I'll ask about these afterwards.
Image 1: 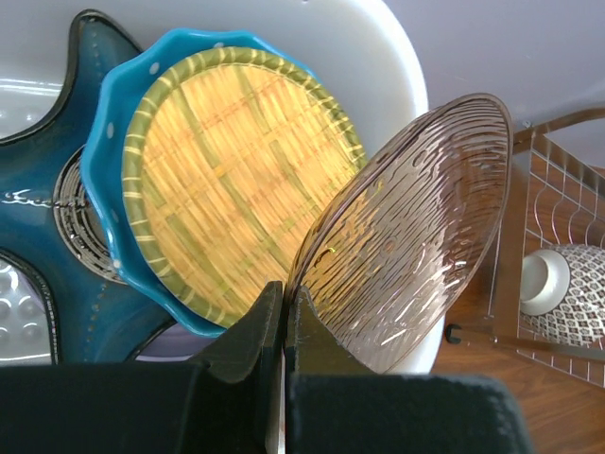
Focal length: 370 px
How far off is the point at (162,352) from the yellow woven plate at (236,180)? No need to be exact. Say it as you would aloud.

Twelve centimetres.

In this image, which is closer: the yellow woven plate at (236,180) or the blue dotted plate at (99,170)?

The blue dotted plate.

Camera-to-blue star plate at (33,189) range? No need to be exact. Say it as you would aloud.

Twenty centimetres.

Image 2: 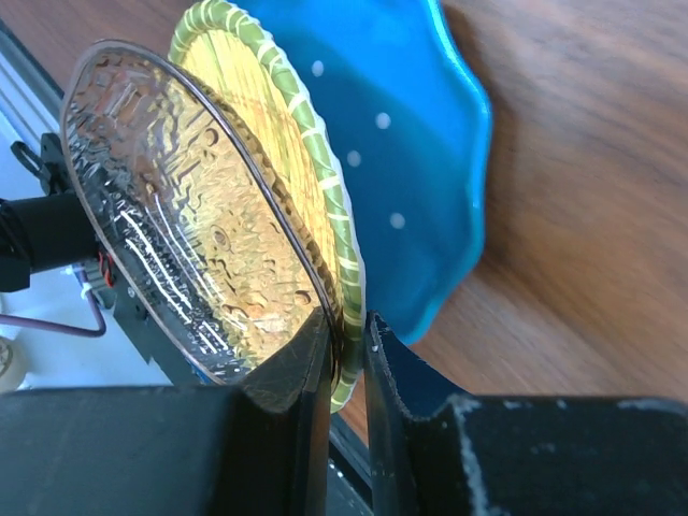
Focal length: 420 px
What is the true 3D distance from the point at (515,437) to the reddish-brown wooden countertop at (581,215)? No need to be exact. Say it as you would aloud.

Fifteen centimetres.

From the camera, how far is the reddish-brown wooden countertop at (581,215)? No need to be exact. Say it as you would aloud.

Sixteen centimetres.

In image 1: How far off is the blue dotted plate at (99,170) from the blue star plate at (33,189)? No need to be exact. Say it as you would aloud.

Six centimetres.

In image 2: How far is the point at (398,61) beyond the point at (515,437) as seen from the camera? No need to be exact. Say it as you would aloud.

Fourteen centimetres.

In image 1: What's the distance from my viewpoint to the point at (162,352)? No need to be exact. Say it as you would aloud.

Twenty-three centimetres.

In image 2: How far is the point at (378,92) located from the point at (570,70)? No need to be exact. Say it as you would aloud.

Seven centimetres.

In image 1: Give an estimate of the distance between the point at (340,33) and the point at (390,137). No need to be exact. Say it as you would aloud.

Eight centimetres.

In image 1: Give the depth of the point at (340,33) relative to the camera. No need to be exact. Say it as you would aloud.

Twenty-five centimetres.

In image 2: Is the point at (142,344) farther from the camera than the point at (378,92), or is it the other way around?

The point at (142,344).

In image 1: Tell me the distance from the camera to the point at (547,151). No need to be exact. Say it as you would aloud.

Forty-nine centimetres.

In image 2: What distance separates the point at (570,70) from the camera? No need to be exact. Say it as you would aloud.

Fifteen centimetres.

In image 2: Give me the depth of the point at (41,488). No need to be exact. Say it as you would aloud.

Three centimetres.

